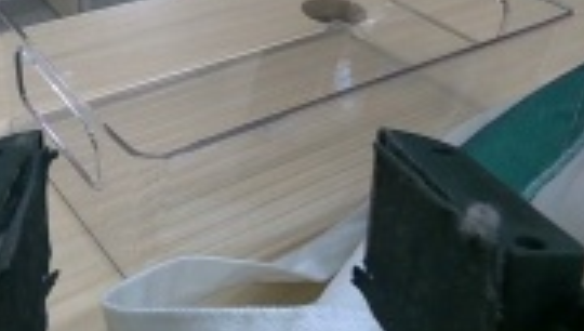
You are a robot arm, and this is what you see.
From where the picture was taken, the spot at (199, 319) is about 169 millimeters away.
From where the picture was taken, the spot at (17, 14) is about 334 millimeters away.
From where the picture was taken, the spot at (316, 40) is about 487 millimeters away.
